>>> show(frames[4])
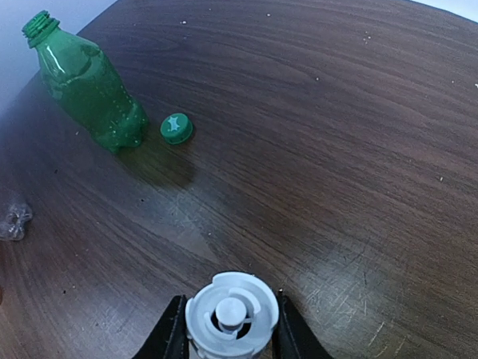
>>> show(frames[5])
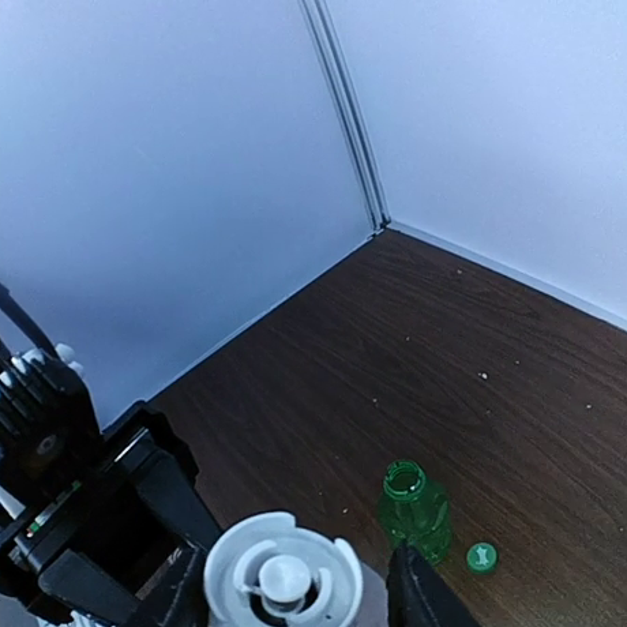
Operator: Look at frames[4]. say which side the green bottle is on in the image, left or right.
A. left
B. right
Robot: A
